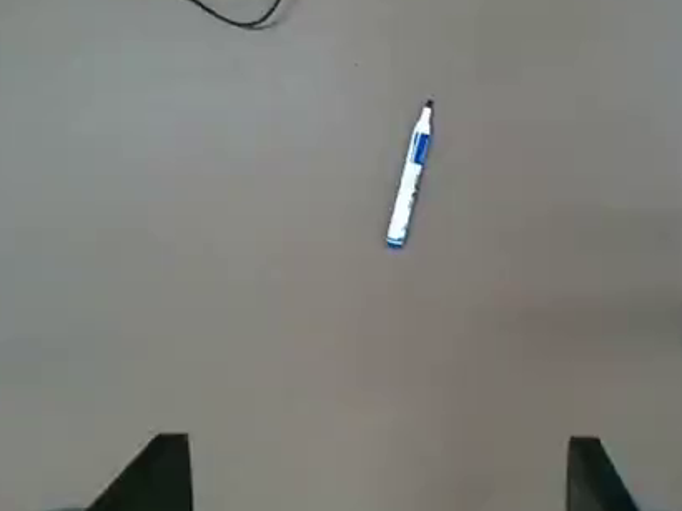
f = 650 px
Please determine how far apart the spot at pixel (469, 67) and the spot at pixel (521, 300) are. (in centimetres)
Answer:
21.9cm
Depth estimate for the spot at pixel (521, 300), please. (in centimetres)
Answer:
59.0cm
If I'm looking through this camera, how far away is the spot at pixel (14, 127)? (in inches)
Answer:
25.3in
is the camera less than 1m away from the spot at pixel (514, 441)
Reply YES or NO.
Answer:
YES
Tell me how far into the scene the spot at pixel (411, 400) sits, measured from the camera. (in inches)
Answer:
24.4in
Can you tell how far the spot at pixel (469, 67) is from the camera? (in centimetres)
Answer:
56.5cm
